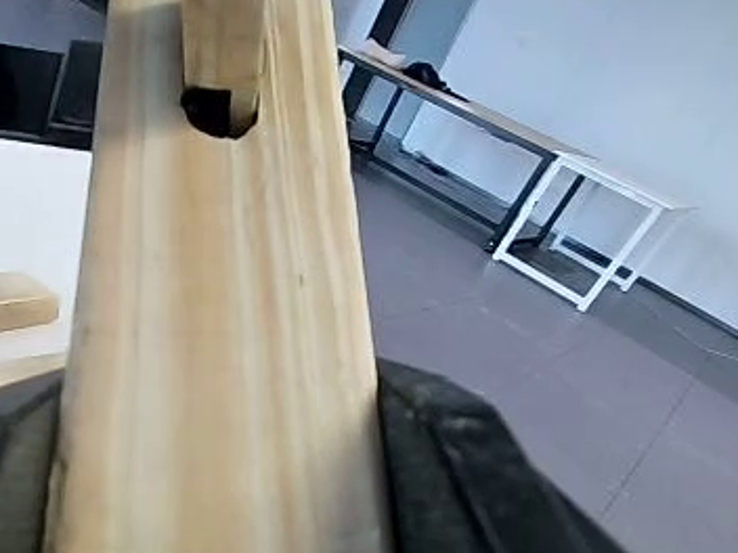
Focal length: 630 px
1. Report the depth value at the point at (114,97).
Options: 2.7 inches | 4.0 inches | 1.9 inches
4.0 inches
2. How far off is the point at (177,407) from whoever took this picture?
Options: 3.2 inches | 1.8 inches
3.2 inches
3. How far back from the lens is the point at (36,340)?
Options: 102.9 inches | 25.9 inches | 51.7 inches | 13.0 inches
13.0 inches
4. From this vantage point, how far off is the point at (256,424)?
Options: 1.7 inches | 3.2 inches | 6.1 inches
3.2 inches
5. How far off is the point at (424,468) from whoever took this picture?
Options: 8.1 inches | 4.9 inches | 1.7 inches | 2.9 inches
2.9 inches
